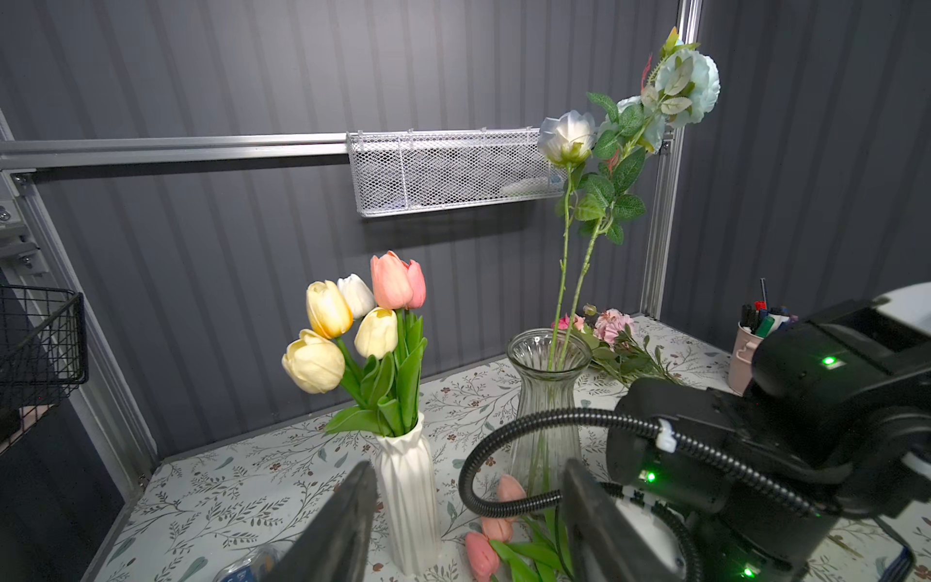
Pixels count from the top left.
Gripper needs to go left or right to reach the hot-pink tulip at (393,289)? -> left
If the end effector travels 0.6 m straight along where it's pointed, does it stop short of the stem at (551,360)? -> nope
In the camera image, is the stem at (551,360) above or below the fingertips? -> above
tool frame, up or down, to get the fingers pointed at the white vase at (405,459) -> down
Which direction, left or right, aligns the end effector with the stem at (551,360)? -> right
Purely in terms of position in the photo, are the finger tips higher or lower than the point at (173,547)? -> higher
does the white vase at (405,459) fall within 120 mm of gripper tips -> nope
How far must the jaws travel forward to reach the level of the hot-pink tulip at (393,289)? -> 7.0 in
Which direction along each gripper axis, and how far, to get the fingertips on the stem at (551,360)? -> right 4.2 in / down 6.6 in / forward 10.4 in
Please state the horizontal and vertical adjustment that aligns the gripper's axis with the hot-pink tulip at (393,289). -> left 2.3 in / down 1.3 in
